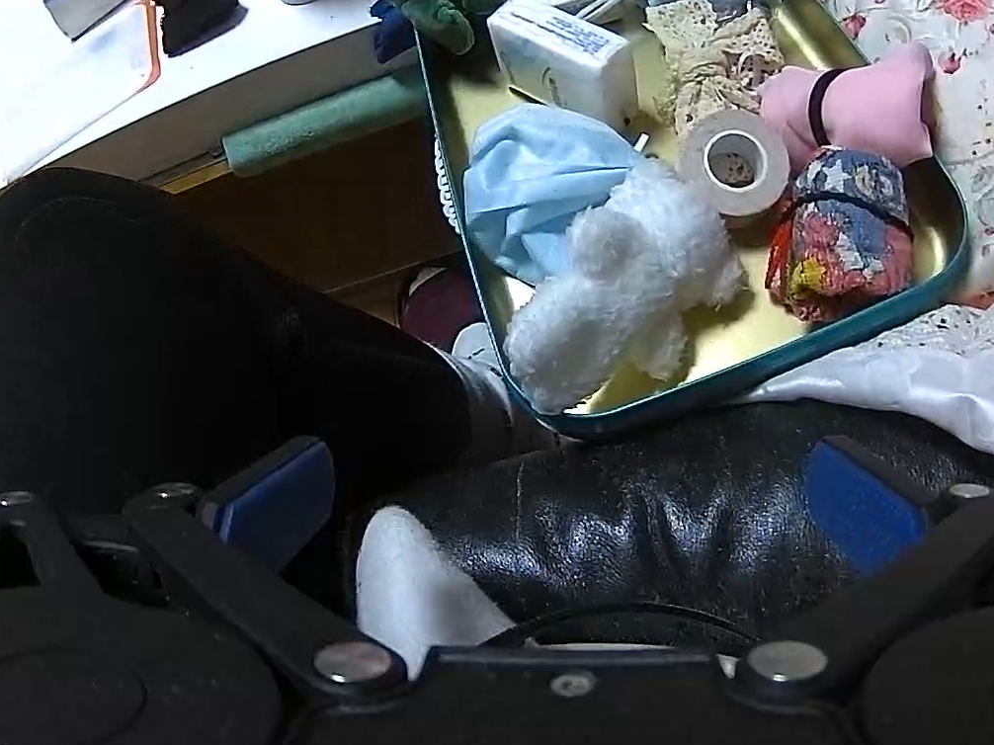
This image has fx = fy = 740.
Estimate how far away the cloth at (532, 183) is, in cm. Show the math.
Physical size ≈ 7.3 cm
Edge pixels: (486, 255), (578, 115)
Apparent size = √((578 - 486)² + (255 - 115)²) = 168 px
Depth = focal length · physical size / apparent size = 740 · 7.3 / 168 = 32.2 cm
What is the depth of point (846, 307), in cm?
26.1
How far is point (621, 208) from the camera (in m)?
0.28
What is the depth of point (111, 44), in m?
0.49
